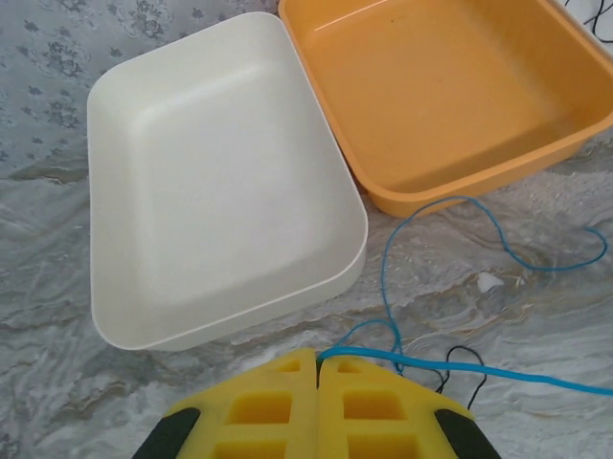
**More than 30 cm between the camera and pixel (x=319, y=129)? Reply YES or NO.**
YES.

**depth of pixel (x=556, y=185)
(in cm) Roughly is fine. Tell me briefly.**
The distance between the lens and pixel (x=556, y=185) is 37 cm.

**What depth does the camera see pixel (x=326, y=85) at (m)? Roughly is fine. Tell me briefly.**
The camera is separated from pixel (x=326, y=85) by 0.47 m.

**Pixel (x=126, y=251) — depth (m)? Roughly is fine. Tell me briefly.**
The depth of pixel (x=126, y=251) is 0.40 m.

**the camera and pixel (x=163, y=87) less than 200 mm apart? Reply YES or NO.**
NO.

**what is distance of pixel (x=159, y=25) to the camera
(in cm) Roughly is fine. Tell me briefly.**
The distance from the camera to pixel (x=159, y=25) is 47 cm.

